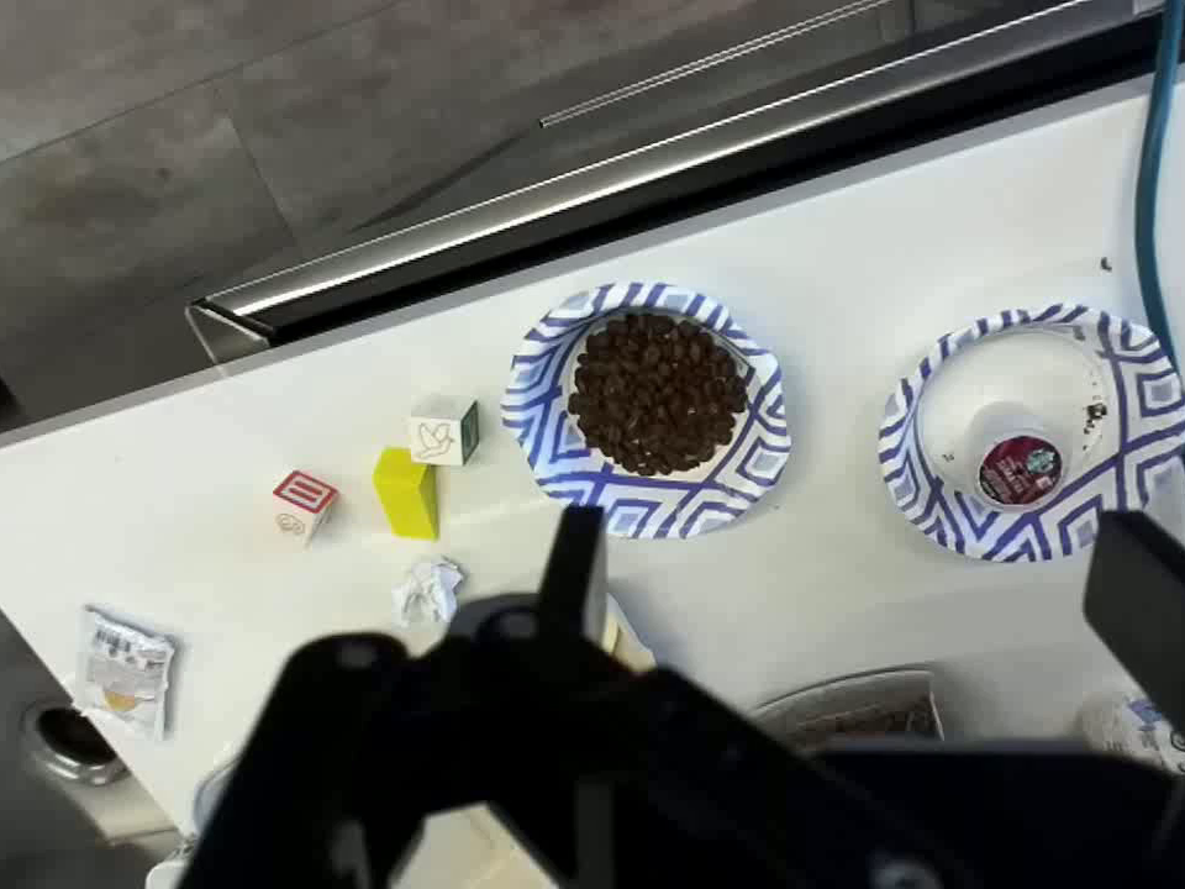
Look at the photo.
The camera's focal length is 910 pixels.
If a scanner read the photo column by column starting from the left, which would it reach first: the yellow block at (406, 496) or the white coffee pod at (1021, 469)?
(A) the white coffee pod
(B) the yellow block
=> (B) the yellow block
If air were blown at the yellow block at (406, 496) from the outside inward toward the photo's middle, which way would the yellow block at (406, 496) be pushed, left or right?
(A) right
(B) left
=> (A) right
